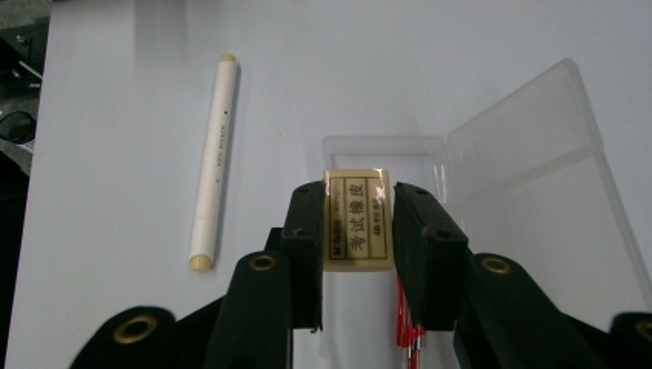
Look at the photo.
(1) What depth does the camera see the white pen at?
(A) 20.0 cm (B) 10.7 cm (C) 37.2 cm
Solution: A
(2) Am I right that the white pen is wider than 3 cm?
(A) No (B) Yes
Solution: A
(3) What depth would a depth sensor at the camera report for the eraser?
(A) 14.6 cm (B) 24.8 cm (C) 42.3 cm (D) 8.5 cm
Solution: D
